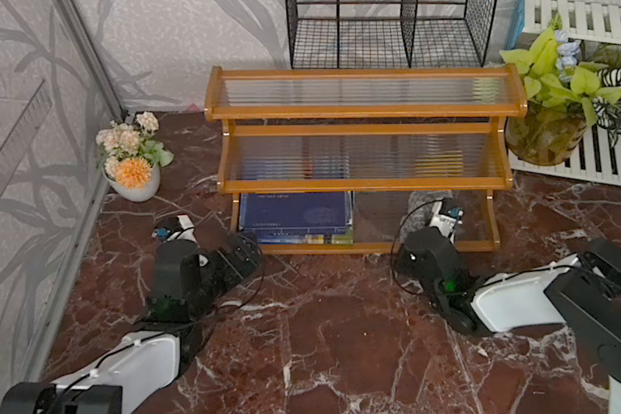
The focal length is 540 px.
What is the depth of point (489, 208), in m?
1.022
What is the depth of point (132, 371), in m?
0.539
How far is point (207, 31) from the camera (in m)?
1.117
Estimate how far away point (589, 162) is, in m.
1.119
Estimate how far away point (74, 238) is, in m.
1.080
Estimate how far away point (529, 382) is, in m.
0.854
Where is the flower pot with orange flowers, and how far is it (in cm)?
(132, 161), 99.9 cm
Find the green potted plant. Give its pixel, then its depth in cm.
(561, 97), 92.7 cm
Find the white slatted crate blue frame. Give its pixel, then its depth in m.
(600, 30), 0.987 m
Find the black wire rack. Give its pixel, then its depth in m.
(350, 4), 1.071 m
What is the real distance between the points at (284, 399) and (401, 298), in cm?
25.4
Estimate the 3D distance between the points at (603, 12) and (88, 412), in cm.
101.6
